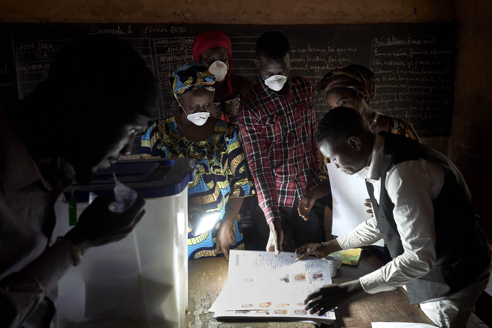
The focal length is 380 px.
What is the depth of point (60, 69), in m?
0.787
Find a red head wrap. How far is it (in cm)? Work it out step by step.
Pixel: (213, 42)
Edge pixels: (202, 33), (231, 92)
Apparent size = sqrt((231 - 202)^2 + (92 - 33)^2) = 66 px
True size ≈ 34.0 cm
Depth = focal length * true size / apparent size = 380 * 34.0 / 66 = 195.8 cm
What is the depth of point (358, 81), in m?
1.611
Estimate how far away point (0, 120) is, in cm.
76.5
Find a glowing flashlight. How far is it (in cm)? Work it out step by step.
Pixel: (205, 223)
Edge pixels: (193, 234), (219, 211)
Apparent size = sqrt((219 - 193)^2 + (234 - 211)^2) = 35 px
True size ≈ 13.2 cm
Depth = focal length * true size / apparent size = 380 * 13.2 / 35 = 143.3 cm
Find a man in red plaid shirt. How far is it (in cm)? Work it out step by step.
Pixel: (282, 143)
Edge pixels: (268, 33), (297, 246)
Apparent size = sqrt((297 - 268)^2 + (246 - 33)^2) = 215 px
True size ≈ 102.1 cm
Depth = focal length * true size / apparent size = 380 * 102.1 / 215 = 180.5 cm
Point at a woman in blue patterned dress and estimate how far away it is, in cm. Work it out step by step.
Pixel: (206, 159)
Edge pixels: (181, 67), (227, 259)
Apparent size = sqrt((227 - 181)^2 + (259 - 67)^2) = 197 px
True size ≈ 81.7 cm
Depth = focal length * true size / apparent size = 380 * 81.7 / 197 = 157.6 cm
